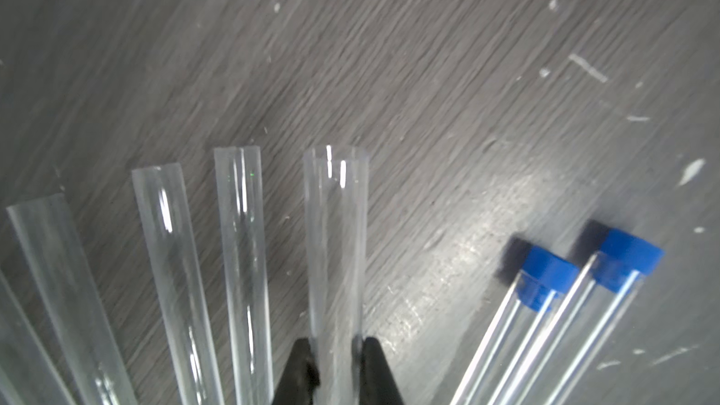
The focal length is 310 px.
- The blue fitted stopper at x=550, y=274 is how far from the camera?
- Maybe 11.0cm.
- How far from the camera would you say the test tube at x=158, y=182 is?
- Looks like 11.6cm.
- How big is the blue fitted stopper at x=550, y=274 along its longest side?
- 2.1cm, roughly.
